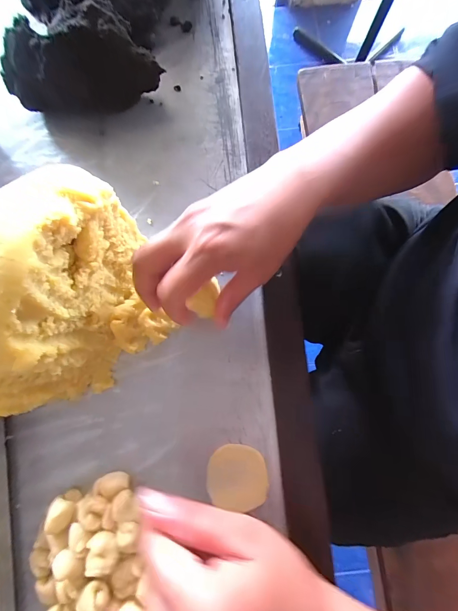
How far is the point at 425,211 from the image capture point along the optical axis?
0.40 meters

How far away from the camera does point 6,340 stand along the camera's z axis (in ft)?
0.56

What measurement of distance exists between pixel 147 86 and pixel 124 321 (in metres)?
0.25

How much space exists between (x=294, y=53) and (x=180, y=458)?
149.0cm

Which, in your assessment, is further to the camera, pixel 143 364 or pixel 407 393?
pixel 407 393

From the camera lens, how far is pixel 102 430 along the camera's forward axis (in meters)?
0.28

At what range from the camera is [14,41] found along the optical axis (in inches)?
10.30

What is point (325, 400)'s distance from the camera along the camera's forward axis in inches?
16.07

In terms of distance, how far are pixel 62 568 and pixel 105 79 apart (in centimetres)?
43.3

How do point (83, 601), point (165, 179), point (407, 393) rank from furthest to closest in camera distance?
1. point (407, 393)
2. point (165, 179)
3. point (83, 601)

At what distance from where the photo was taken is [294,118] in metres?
1.12

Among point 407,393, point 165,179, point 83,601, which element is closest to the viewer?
point 83,601

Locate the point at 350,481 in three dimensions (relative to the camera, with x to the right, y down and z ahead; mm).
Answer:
(158, 228, 388)

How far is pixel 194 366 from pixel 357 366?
22.8 centimetres

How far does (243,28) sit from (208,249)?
0.31 metres

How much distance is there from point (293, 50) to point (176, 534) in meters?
1.54

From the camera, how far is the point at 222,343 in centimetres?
28.2

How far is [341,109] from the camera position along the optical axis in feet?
1.88

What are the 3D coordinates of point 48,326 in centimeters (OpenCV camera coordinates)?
(-12.3, 1.4, 19.9)

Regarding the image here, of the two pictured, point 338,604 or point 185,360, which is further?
point 185,360

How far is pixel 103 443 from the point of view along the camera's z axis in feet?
0.90

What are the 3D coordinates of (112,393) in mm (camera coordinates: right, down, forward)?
(-112, 83, 280)

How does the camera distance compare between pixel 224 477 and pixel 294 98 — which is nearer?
pixel 224 477
